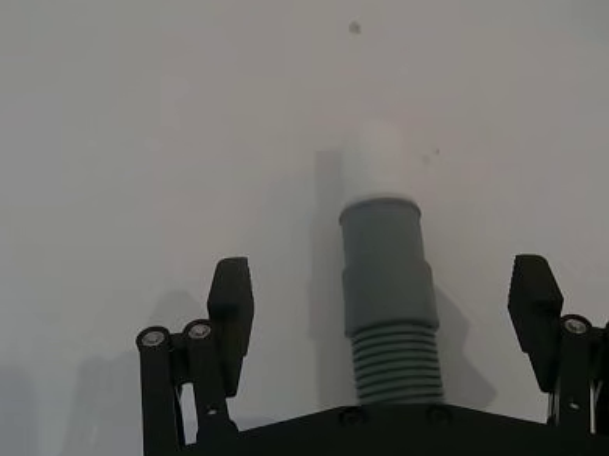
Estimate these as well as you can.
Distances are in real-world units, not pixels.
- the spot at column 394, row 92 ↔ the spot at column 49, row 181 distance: 120 millimeters
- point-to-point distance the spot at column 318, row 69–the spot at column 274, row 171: 45 millimeters
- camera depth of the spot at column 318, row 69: 222 millimeters
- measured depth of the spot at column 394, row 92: 218 millimeters
